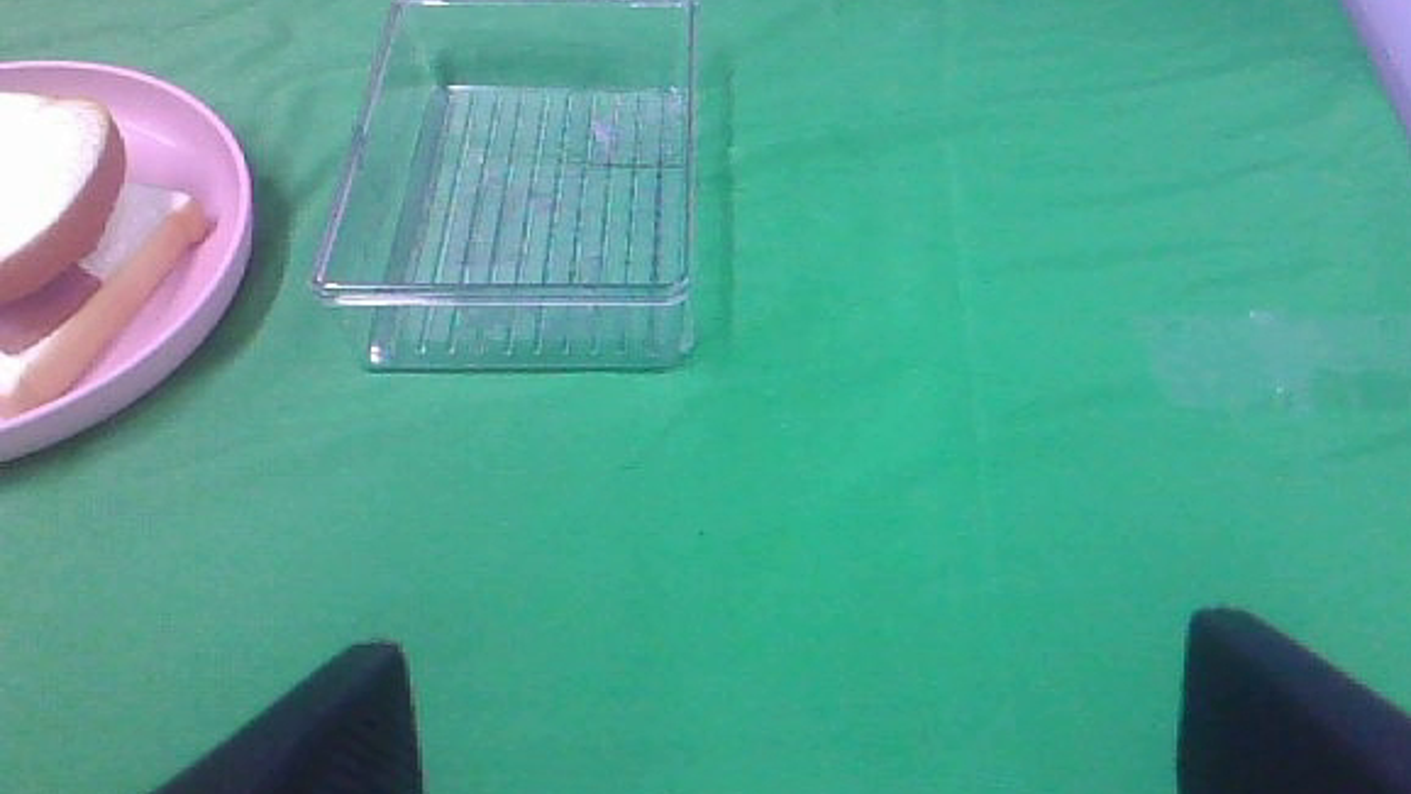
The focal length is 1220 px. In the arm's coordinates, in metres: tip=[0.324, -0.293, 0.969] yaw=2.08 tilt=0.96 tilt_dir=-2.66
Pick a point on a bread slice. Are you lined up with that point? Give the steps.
Bread slice: at (62, 145)
Going straight down, the gripper lands: below the picture
Offset right in the picture: about -0.244 m
Offset up in the picture: about 0.290 m
Picture right, in the arm's axes = (cos(yaw), sin(yaw)) = (cos(2.08), sin(2.08)) = (-0.487, 0.873)
Picture up, in the arm's axes = (-sin(yaw), cos(yaw)) = (-0.873, -0.487)
Move = offset right * picture right + offset up * picture up = -0.244 * (-0.487, 0.873) + 0.290 * (-0.873, -0.487) = (-0.134, -0.354) m
New position = tip + move = (0.324, -0.293) + (-0.134, -0.354) = (0.190, -0.647) m
Distance to move = sqrt((-0.134)^2 + (-0.354)^2) = 0.379 m
Lined up (within 0.02 m)? 0.379 >= 0.02, so no
